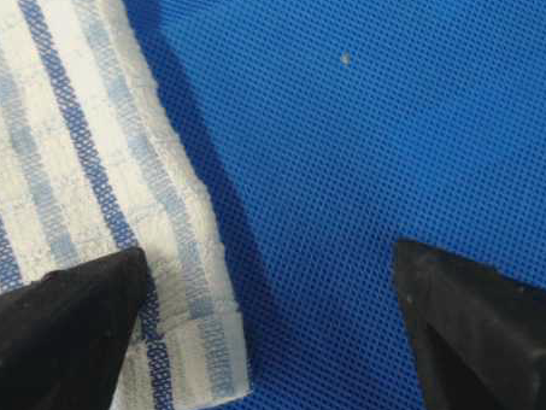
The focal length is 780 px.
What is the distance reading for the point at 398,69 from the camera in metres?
0.162

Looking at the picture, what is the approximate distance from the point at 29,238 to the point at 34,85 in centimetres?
2.9

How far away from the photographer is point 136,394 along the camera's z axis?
0.516 ft

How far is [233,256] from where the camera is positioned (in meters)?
0.155

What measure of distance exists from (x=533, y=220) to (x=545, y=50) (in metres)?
0.036

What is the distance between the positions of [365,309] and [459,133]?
41 mm

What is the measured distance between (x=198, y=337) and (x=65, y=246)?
3.3 centimetres

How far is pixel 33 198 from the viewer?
143 mm

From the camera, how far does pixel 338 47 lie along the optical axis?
0.536ft

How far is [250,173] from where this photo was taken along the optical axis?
0.158m

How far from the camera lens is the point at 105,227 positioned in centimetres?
14.5

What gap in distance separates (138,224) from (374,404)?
5.6cm

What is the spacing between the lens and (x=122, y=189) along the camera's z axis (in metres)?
0.140

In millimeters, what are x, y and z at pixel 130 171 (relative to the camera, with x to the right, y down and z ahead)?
(-25, -6, 141)

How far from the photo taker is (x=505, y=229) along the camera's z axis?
0.508ft

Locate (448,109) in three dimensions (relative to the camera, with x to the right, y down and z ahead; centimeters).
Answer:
(3.6, -1.9, 16.0)

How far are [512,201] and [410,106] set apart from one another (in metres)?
0.028

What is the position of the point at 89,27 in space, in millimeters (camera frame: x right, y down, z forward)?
(-34, -33, 148)
